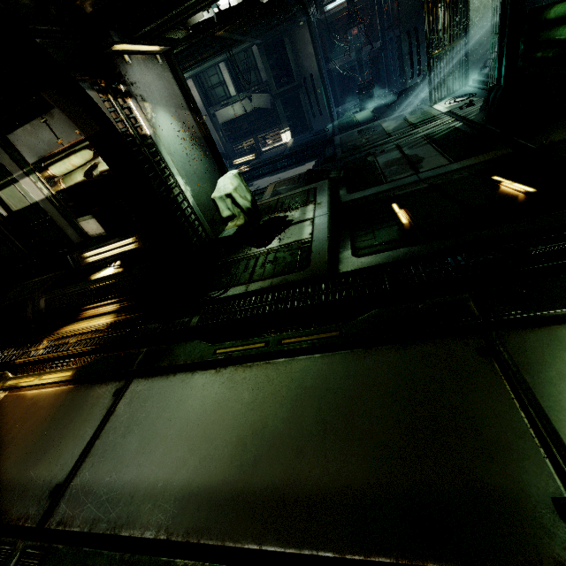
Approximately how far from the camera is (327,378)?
2.37 metres

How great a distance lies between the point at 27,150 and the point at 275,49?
12.0m

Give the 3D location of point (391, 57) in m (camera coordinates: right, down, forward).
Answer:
(5.98, -12.47, 15.62)

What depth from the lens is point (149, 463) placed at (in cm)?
235

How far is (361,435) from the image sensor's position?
1.94 metres

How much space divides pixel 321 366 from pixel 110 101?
4212 mm

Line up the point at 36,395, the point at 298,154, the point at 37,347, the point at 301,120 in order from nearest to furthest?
1. the point at 36,395
2. the point at 37,347
3. the point at 298,154
4. the point at 301,120

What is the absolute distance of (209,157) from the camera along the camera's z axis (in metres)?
5.93

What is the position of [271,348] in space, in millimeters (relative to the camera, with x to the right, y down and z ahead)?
(-109, 653, 2803)

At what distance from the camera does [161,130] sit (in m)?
4.58

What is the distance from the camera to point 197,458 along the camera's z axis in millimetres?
2232

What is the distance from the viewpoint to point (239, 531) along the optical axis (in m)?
1.76

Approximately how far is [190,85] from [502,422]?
59.0ft

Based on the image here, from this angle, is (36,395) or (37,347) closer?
(36,395)

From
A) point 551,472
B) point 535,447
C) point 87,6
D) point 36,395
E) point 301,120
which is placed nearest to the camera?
point 551,472

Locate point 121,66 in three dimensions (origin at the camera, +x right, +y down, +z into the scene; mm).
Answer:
(-2288, -3065, 4012)

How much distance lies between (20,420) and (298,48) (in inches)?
645

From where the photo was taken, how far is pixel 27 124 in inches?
214

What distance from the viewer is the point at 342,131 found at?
484 inches

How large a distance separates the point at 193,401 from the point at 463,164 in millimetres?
6639

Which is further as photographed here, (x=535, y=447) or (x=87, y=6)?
(x=87, y=6)

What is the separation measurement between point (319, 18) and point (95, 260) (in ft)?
57.5

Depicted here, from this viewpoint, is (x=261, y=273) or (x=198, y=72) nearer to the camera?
(x=261, y=273)
